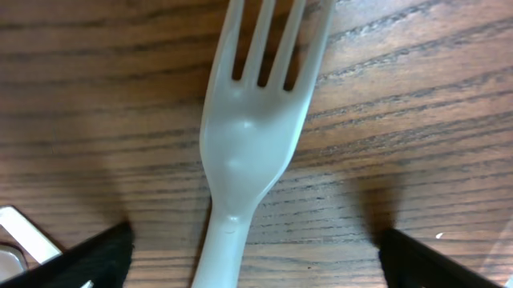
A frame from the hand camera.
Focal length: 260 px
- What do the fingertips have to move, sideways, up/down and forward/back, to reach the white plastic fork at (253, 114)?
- 0.0 centimetres left, then 4.9 centimetres up, then 0.6 centimetres back
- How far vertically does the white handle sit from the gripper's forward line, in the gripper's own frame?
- 0.5 centimetres up
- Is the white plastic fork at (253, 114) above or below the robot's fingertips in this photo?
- above
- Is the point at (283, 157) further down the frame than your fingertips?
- no
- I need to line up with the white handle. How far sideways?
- 0.9 centimetres left
